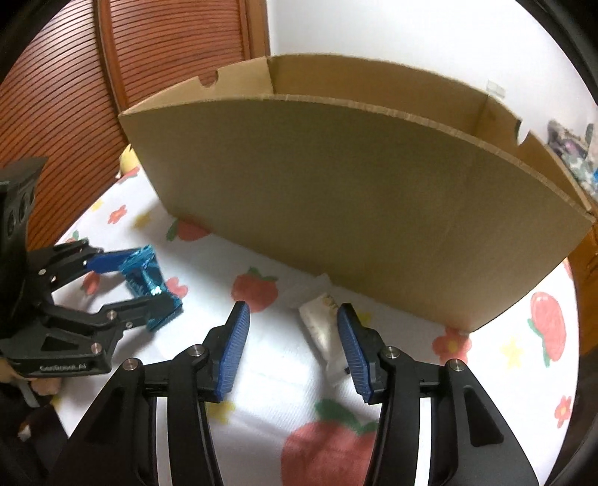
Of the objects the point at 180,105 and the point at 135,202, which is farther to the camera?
the point at 135,202

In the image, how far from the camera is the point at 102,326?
0.307 feet

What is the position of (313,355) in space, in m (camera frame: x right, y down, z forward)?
(0.013, 0.068, 0.134)

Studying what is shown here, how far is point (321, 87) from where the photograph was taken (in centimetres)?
25.7

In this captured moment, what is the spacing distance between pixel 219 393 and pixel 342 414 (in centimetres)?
8.5

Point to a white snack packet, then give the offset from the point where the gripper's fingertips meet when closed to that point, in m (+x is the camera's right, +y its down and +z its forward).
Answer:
(321, 322), offset (0.016, 0.007, 0.001)

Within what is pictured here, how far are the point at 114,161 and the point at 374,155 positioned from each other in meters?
0.919

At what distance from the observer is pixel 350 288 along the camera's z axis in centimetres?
15.7

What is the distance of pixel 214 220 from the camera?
18.2 cm

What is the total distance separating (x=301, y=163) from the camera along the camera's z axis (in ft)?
0.305

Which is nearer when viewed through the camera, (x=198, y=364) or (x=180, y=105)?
(x=198, y=364)

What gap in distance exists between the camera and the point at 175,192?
0.591 ft

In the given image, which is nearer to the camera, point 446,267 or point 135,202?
point 446,267

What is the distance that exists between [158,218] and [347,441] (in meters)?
0.268

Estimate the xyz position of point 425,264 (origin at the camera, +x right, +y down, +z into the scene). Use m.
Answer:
(0.066, 0.009, 0.100)

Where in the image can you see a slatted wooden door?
(112,75)

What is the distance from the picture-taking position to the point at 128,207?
9.72 inches

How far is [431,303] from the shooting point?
0.120 metres

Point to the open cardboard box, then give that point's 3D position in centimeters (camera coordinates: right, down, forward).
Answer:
[374,209], at (3.5, -1.6, 9.3)

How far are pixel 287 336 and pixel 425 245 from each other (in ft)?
0.331
